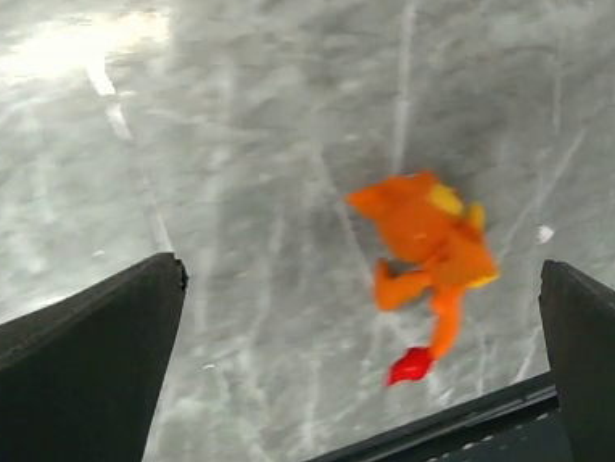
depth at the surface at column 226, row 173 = 28.4 centimeters.
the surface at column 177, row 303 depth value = 15.5 centimeters.
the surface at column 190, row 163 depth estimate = 28.2 centimeters.
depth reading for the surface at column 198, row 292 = 29.6 centimeters.
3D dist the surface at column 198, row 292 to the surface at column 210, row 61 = 10.3 centimeters.
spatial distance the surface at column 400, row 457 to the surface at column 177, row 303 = 21.1 centimeters.
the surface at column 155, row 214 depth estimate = 28.7 centimeters.
